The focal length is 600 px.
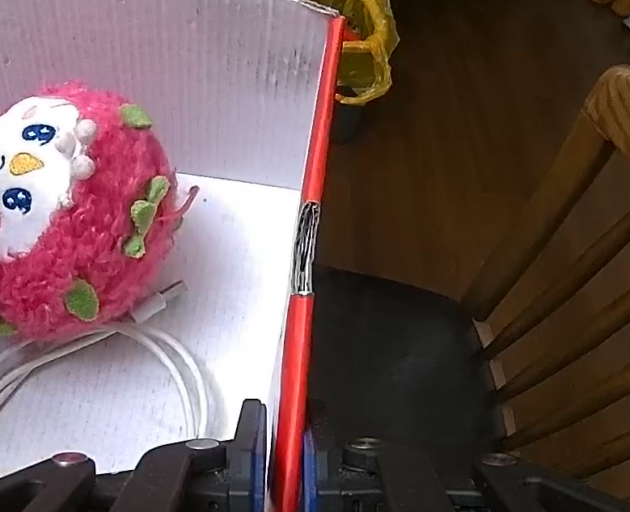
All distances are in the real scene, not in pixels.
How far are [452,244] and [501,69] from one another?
2.255ft

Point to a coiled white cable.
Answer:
(93, 402)

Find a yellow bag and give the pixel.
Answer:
[356, 14]

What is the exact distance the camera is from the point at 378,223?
1261 mm

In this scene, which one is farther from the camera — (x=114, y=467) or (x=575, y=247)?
(x=575, y=247)

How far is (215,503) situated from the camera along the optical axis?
0.09 metres

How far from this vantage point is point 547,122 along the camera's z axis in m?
1.54

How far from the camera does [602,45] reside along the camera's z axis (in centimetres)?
182.9

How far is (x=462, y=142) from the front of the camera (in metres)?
1.44

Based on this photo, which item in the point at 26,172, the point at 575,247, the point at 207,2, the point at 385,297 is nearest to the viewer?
the point at 26,172

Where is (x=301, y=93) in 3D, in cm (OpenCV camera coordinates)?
(-0.5, -6.6, 23.9)

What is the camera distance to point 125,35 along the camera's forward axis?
0.722ft

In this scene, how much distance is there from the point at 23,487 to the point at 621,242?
452mm

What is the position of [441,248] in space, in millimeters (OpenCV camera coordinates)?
(266, -16, 1248)

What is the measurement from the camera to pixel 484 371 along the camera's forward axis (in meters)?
0.63

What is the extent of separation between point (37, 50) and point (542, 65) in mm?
1739

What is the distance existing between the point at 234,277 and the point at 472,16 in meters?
1.78

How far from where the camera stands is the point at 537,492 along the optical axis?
0.262ft

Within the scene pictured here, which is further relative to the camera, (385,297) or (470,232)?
(470,232)
